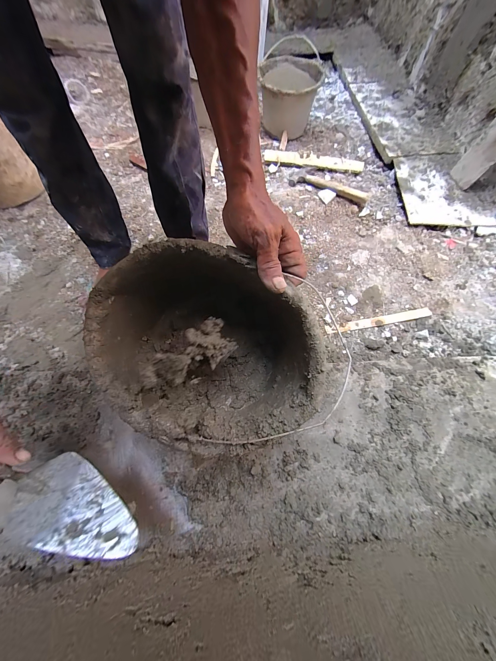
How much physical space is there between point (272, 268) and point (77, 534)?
374 millimetres

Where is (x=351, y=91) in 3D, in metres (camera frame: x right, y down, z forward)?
(0.543, -1.254, 1.306)

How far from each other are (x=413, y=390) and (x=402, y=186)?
2.796ft

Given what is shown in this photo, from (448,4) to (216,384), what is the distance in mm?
1844

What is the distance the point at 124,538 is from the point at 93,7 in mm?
2697

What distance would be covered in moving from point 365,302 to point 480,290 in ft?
1.214

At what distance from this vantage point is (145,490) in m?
0.417

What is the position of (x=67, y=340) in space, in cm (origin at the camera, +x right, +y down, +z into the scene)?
(-48.2, 2.7, 66.6)

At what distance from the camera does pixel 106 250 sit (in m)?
0.665

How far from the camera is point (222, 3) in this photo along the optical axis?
24.2cm

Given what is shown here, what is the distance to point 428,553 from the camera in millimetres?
329

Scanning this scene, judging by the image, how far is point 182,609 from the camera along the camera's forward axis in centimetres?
22.9

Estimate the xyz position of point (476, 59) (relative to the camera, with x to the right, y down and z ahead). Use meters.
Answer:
(0.876, -1.040, 0.955)

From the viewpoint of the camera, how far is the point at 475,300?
29.37 inches

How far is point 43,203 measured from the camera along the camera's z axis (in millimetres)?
914

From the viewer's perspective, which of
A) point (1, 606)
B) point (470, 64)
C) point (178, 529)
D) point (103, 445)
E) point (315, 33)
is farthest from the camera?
point (315, 33)

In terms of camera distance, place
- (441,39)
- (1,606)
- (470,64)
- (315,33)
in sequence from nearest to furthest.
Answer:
(1,606), (470,64), (441,39), (315,33)

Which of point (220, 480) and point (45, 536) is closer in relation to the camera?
point (45, 536)

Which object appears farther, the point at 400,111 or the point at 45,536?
the point at 400,111

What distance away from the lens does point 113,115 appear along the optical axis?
1.218 m

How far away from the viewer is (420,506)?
421 millimetres

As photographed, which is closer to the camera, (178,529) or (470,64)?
(178,529)

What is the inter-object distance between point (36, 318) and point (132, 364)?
0.522 meters
